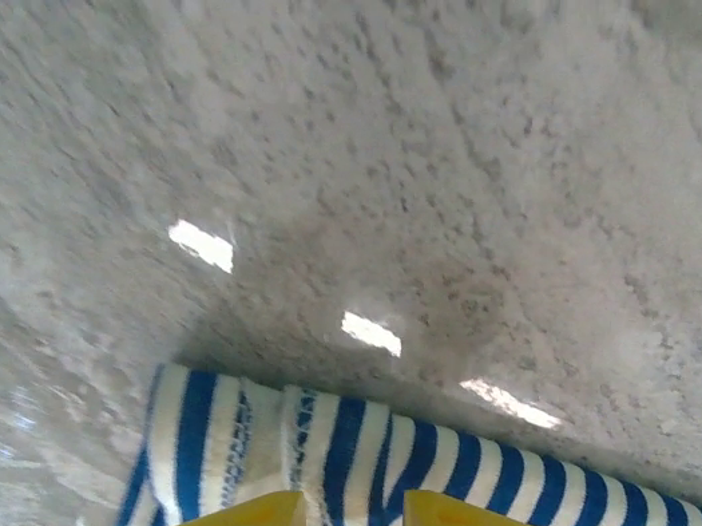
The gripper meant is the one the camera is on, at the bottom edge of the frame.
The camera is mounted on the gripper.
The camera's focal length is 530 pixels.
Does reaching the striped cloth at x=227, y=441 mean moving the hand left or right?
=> Left
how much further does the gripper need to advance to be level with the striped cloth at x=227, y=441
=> 0.6 cm
